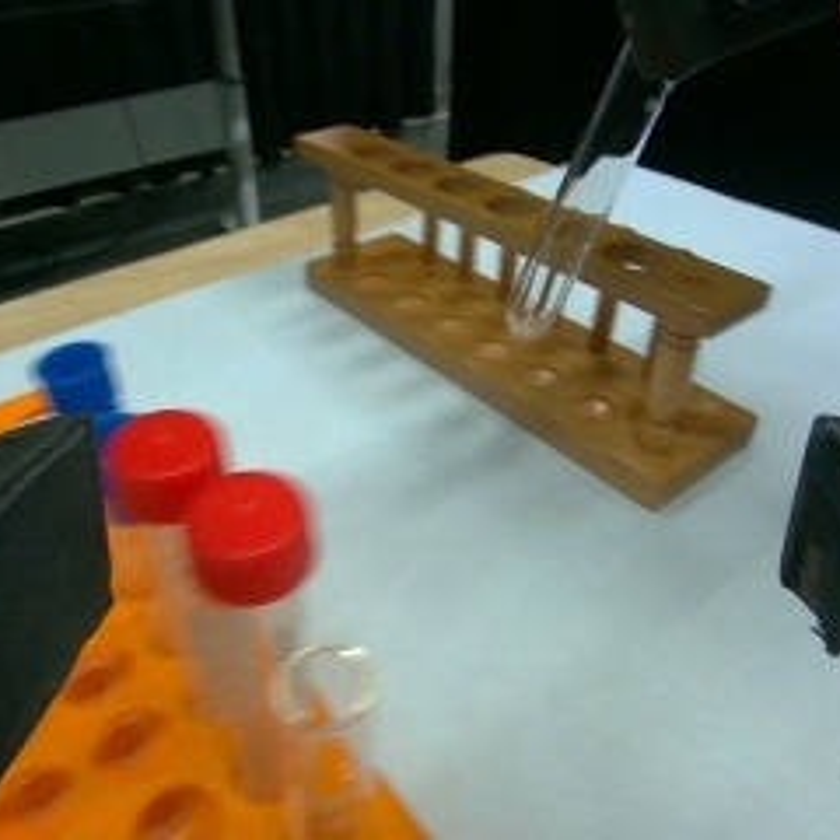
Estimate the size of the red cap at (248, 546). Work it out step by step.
Real size ≈ 2.1 cm
Edges: (248, 474), (248, 603)
Apparent size = 603 − 474 = 129 px
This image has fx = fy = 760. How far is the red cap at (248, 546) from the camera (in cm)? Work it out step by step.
Distance = focal length × real size / apparent size = 760 × 2.1 / 129 = 12.4 cm
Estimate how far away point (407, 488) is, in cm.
30.5
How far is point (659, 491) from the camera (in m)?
0.285
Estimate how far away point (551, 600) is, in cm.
25.9
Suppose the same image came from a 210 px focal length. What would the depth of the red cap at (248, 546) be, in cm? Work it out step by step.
Distance = focal length × real size / apparent size = 210 × 2.1 / 129 = 3.4 cm
